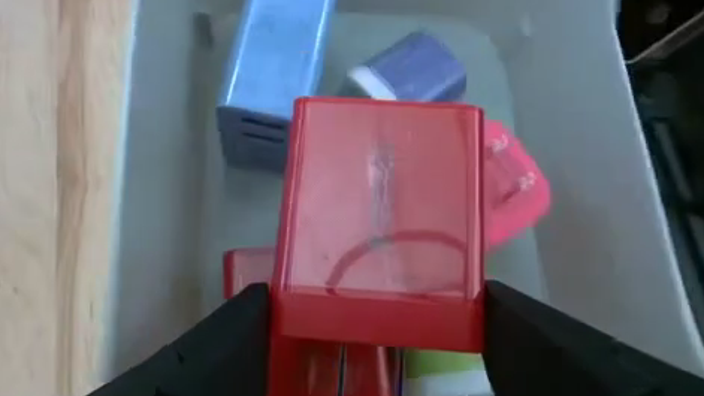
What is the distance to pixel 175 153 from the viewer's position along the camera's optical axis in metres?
0.173

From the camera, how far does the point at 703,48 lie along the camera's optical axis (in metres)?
0.195

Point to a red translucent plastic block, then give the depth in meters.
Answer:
(381,224), 0.101 meters

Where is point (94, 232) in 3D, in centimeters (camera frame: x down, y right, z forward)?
(1.2, -8.8, 16.1)

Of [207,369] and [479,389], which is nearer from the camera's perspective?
[207,369]

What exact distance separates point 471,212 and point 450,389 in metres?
0.073

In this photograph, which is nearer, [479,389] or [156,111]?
[479,389]

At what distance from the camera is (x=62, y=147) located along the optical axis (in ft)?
0.549

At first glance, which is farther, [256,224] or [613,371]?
[256,224]

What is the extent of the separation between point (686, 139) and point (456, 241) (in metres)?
0.172

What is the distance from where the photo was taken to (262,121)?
14.3 cm

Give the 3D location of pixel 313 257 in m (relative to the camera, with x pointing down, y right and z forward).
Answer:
(0.012, -0.008, 0.100)

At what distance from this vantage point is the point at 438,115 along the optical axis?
10.8 centimetres

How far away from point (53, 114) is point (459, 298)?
0.157 metres

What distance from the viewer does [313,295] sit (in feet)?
0.321

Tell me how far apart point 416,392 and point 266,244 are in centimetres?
7.0

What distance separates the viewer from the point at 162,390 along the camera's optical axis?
59 millimetres

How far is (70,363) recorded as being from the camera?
0.147 m

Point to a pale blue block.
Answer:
[275, 60]
